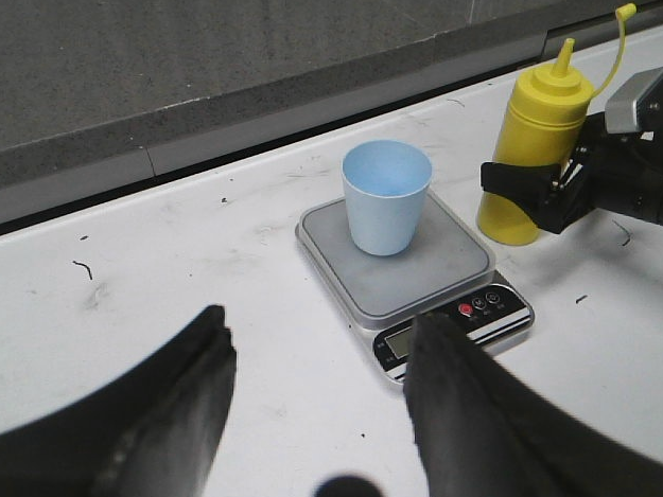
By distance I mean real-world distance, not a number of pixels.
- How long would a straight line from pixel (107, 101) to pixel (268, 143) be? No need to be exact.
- roughly 18 cm
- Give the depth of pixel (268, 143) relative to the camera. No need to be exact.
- roughly 63 cm
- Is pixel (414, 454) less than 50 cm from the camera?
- yes
